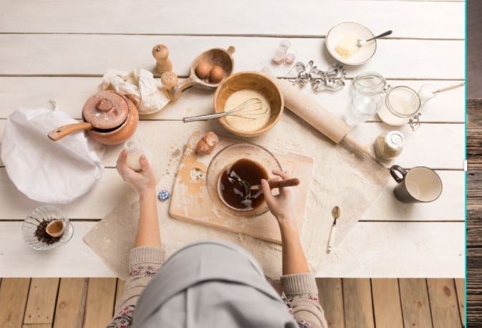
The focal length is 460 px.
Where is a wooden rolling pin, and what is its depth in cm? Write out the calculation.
Pixel: (316, 114)
Endpoints: (261, 70), (373, 156)
Size in the image = √((373 - 261)² + (156 - 70)²) = 141 px
True size ≈ 38.5 cm
Depth = focal length × true size / size in the image = 460 × 38.5 / 141 = 125.6 cm
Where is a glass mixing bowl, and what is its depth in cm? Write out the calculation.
Pixel: (227, 162)
Endpoints: (218, 208), (254, 145)
Size in the image = √((254 - 218)² + (208 - 145)²) = 73 px
True size ≈ 19.2 cm
Depth = focal length × true size / size in the image = 460 × 19.2 / 73 = 121.0 cm
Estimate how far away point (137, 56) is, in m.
1.347
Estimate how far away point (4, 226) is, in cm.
120.7
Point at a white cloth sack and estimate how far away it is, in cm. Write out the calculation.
Pixel: (137, 89)
Endpoints: (104, 74), (168, 102)
Size in the image = √((168 - 104)² + (102 - 74)²) = 70 px
True size ≈ 18.8 cm
Depth = focal length × true size / size in the image = 460 × 18.8 / 70 = 123.5 cm
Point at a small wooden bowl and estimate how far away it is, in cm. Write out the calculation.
Pixel: (252, 85)
Endpoints: (216, 89), (283, 107)
Size in the image = √((283 - 216)² + (107 - 89)²) = 69 px
True size ≈ 18.6 cm
Depth = focal length × true size / size in the image = 460 × 18.6 / 69 = 124.0 cm
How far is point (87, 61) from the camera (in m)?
1.339
